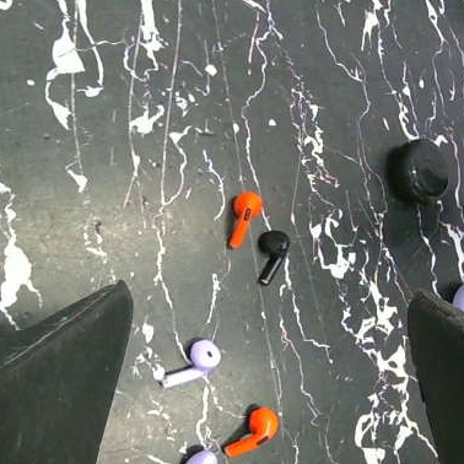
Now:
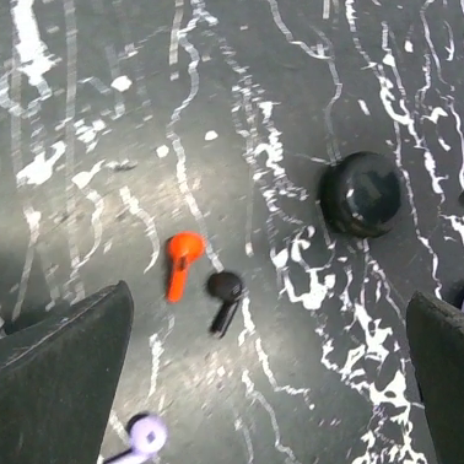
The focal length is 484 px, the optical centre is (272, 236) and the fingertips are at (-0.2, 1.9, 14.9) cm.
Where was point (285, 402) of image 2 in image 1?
[310, 352]
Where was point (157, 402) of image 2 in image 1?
[212, 331]
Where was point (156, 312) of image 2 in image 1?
[219, 255]
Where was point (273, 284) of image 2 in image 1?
[309, 250]
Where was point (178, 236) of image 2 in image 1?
[243, 195]
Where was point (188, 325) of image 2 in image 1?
[241, 271]
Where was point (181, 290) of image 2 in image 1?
[240, 239]
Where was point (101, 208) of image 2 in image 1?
[186, 162]
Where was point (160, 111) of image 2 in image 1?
[236, 96]
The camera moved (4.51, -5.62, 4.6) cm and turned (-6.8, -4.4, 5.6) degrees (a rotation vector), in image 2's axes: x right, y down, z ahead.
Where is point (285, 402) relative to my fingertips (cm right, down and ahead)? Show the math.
Same point in image 1: (310, 352)
Lens distortion: small
With the camera's turn undone = (310, 352) rotated by (6.8, 4.4, -5.6) degrees = (355, 288)
Parallax in y = 288 - 402 = -114 px
Pixels from centre = 288 - 236 = 52 px
Depth = (focal length × move down - pixels from centre × move ahead) / parallax = (484 × (-5.62) - 52 × 4.6) / (-114) = (-2720.08 - 239.2) / (-114) = -2959.28 / (-114) = 26.0 cm
Right of the camera = (x - centre x) × depth / focal length = (285 - 272) × 26.0 / 484 = 0.7 cm
Down from the camera = (y - centre y) × depth / focal length = (402 - 236) × 26.0 / 484 = 8.9 cm
From the fingertips = (right, down, depth) - fingertips = (0.7, 8.9, 26.0) - (-0.2, 1.9, 14.9) = (0.9, 7.0, 11.1) cm
Between the fingers? no
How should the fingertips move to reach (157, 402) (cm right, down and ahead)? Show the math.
Same point in image 1: (212, 331)
Lens distortion: small
With the camera's turn undone = (212, 331) rotated by (6.8, 4.4, -5.6) degrees = (257, 276)
Parallax in y = 276 - 402 = -126 px
Pixels from centre = 276 - 236 = 40 px
Depth = (focal length × move down - pixels from centre × move ahead) / parallax = (484 × (-5.62) - 40 × 4.6) / (-126) = (-2720.08 - 184) / (-126) = -2904.08 / (-126) = 23.0 cm
Right of the camera = (x - centre x) × depth / focal length = (157 - 272) × 23.0 / 484 = -5.5 cm
Down from the camera = (y - centre y) × depth / focal length = (402 - 236) × 23.0 / 484 = 7.9 cm
From the fingertips = (right, down, depth) - fingertips = (-5.5, 7.9, 23.0) - (-0.2, 1.9, 14.9) = (-5.3, 6.0, 8.1) cm
Between the fingers? no
